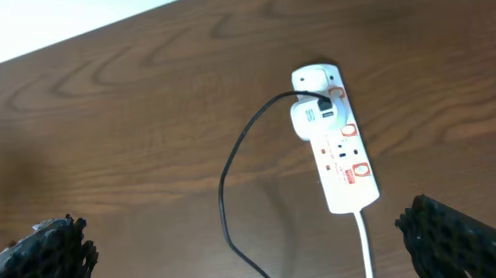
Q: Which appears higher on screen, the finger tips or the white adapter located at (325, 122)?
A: In the 2D image, the white adapter located at (325, 122) appears higher than the finger tips.
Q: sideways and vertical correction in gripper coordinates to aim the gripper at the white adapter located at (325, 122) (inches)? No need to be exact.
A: To center the white adapter located at (325, 122) on the tool axis, the gripper moves 5 inches to the right and 4 inches down.
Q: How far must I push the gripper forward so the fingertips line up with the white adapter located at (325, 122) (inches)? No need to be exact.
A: 12 inches from the fingertips.
